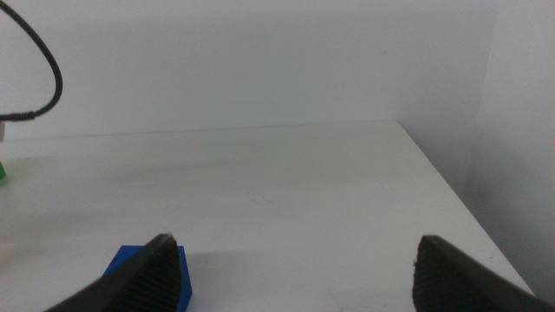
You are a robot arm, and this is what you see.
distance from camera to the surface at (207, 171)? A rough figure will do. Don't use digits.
Fifty-three centimetres.

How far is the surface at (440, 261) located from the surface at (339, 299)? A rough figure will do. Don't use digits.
Twenty-four centimetres.

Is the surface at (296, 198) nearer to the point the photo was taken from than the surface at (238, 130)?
Yes.

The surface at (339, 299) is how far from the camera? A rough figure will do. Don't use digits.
Thirty-two centimetres.

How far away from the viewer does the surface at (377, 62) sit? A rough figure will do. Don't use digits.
Sixty-two centimetres.

